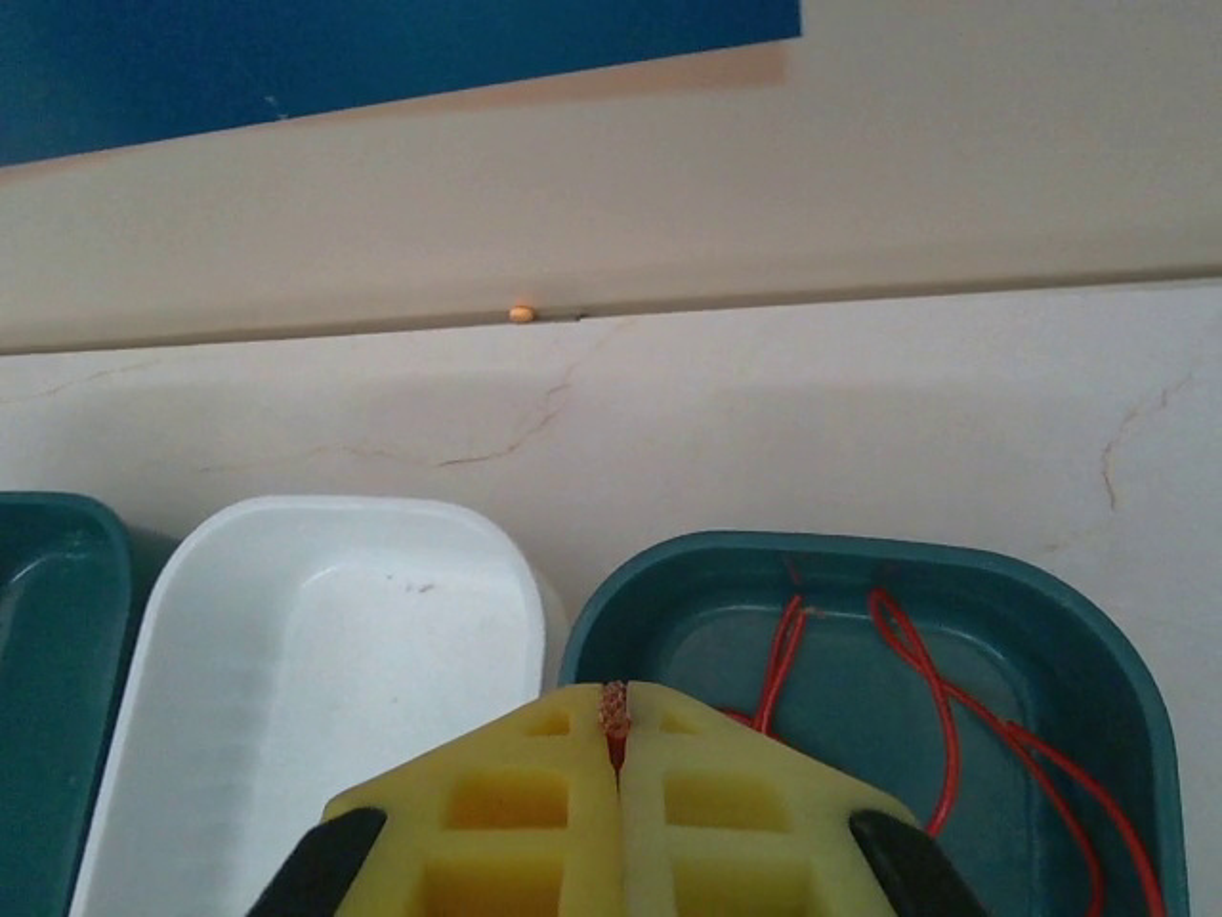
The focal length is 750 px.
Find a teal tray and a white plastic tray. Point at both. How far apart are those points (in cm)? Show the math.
Teal tray: pixel (79, 574), depth ~ 37.6 cm
White plastic tray: pixel (329, 639), depth ~ 32.8 cm
Gap in the image plane ~ 14.7 cm
Depth gap = 37.6 - 32.8 = 4.8 cm
Straight-line distance = sqrt(gap in the image plane**2 + depth gap**2) = sqrt(14.7**2 + 4.8**2) = 15.5 cm
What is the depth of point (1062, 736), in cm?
23.2
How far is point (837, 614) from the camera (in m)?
0.271
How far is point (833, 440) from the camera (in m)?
0.297
